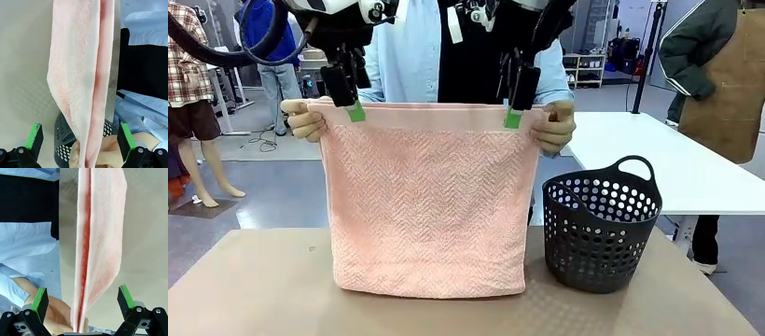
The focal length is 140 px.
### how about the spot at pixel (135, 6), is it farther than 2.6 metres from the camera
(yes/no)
No

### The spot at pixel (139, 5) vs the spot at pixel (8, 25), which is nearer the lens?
The spot at pixel (8, 25)

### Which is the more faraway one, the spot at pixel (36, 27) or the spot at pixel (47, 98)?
The spot at pixel (47, 98)

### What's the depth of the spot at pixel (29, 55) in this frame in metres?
0.471 metres

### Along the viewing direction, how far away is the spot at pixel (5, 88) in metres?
0.464 metres

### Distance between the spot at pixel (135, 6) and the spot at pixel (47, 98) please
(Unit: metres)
1.711 metres

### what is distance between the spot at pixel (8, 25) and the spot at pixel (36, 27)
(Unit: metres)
0.110 metres

